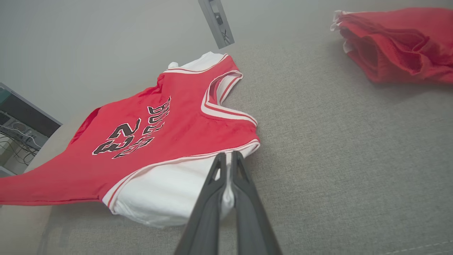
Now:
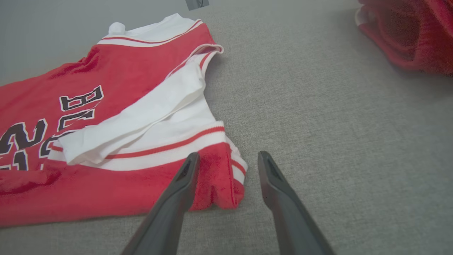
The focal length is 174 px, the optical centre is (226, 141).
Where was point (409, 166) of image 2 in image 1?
[376, 146]
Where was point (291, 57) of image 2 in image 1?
[297, 82]
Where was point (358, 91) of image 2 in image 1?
[343, 101]
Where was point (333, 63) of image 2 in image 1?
[327, 83]
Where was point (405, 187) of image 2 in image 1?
[373, 158]
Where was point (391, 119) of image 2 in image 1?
[365, 117]
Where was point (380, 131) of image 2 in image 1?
[358, 126]
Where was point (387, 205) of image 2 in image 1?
[360, 169]
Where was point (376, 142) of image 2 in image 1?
[354, 133]
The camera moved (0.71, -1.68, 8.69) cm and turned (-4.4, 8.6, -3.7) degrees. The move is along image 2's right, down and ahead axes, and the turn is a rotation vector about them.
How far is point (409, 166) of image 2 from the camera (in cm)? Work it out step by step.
In image 1: (376, 146)
Lens distortion: too large to triangulate
Estimated depth ≈ 10.7 cm
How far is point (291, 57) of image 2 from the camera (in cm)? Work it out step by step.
In image 1: (297, 82)
Lens distortion: small
Without the rotation = (297, 82) rotated by (4.4, -8.6, 3.7) degrees = (274, 74)
Parallax in x = 274 - 291 = -17 px
Pixels from centre = 274 - 226 = 48 px
Depth = (focal length · move right - pixels from centre · move ahead) / parallax = (174 · 0.71 - 48 · 8.69) / (-17) = (123.54 - 417.12) / (-17) = -293.58 / (-17) = 17.3 cm
